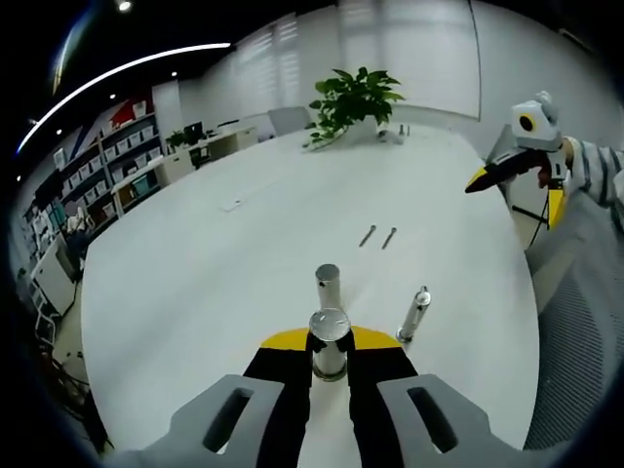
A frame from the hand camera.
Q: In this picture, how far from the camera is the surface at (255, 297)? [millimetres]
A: ~228 millimetres.
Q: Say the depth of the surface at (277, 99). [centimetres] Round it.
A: ~279 centimetres.
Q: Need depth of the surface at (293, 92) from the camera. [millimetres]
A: ~2567 millimetres.
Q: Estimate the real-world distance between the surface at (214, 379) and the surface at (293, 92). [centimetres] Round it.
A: ~342 centimetres.
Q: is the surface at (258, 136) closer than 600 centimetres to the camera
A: Yes.
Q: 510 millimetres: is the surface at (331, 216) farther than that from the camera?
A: No.
